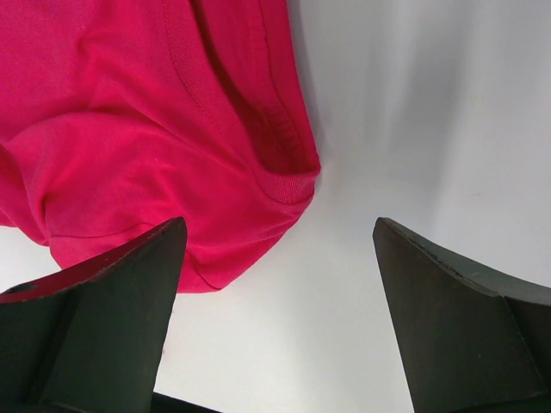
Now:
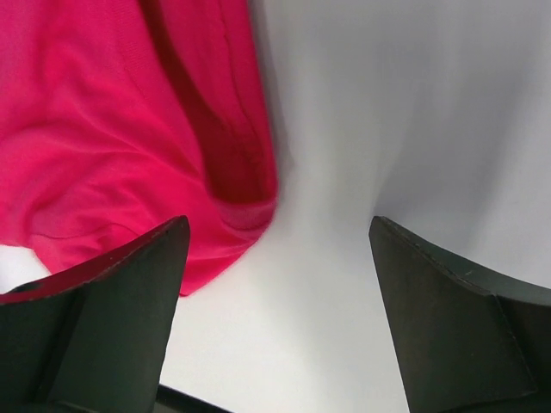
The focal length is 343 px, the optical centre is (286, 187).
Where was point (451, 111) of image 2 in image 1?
[454, 117]
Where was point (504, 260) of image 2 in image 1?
[495, 247]
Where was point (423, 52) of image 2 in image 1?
[432, 66]
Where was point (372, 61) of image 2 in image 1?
[388, 72]
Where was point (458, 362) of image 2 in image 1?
on the gripper
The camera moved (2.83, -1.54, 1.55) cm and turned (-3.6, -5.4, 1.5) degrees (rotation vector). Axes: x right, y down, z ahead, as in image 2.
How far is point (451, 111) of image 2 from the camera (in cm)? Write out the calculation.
Match in image 1: (454, 117)
Lens distortion: small
Corrected for the turn = (454, 117) rotated by (3.6, 5.4, -1.5) degrees = (497, 85)
Disparity in x = 497 − 451 = 46 px
Pixels from centre = 497 − 286 = 211 px
Depth = (focal length × move right − pixels from centre × move ahead) ÷ disparity = (343 × 2.83 − 211 × 1.55) ÷ 46 = (970.69 − 327.05) ÷ 46 = 643.64 ÷ 46 = 14.0 cm
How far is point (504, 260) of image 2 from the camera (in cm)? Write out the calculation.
Match in image 1: (495, 247)
Lens distortion: small
Corrected for the turn = (495, 247) rotated by (3.6, 5.4, -1.5) degrees = (541, 222)
Disparity in y = 222 − 260 = -38 px
Pixels from centre = 222 − 187 = 35 px
Depth = (focal length × move down − pixels from centre × move ahead) ÷ disparity = (343 × (-1.54) − 35 × 1.55) ÷ (-38) = (-528.22 − 54.25) ÷ (-38) = -582.47 ÷ (-38) = 15.3 cm
